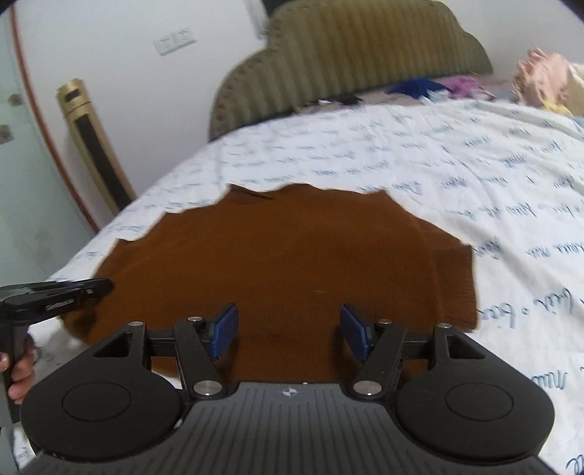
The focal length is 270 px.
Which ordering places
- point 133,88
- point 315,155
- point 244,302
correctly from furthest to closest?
point 133,88 → point 315,155 → point 244,302

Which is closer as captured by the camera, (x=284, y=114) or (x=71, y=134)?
(x=71, y=134)

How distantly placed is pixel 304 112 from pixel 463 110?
76.4cm

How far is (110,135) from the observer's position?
964 mm

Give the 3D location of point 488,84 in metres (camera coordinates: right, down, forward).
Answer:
(0.947, -0.777, 0.865)

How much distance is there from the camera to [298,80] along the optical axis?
1.103 metres

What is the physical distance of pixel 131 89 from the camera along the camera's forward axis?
0.906m

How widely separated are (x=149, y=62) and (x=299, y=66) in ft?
2.293

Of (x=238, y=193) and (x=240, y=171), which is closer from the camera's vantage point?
(x=238, y=193)

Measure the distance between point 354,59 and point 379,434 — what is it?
1.500 m

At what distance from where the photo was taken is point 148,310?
0.207 meters

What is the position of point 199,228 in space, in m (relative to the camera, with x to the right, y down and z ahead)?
(-0.116, -0.021, 0.326)

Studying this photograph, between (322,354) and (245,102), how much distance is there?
1.189 metres

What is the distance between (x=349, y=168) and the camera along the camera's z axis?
378mm

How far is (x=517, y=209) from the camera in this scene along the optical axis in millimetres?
207

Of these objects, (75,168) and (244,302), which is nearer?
(244,302)

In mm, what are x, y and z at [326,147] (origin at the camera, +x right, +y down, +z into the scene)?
(61, -174, 456)

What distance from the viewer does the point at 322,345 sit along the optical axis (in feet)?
0.496

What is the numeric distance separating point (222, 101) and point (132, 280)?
1.046 m

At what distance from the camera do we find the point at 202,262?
0.261 metres

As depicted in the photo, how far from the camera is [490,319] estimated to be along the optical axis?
0.492 ft

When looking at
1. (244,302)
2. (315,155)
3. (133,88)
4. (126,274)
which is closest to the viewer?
(244,302)

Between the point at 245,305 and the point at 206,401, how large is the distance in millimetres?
152
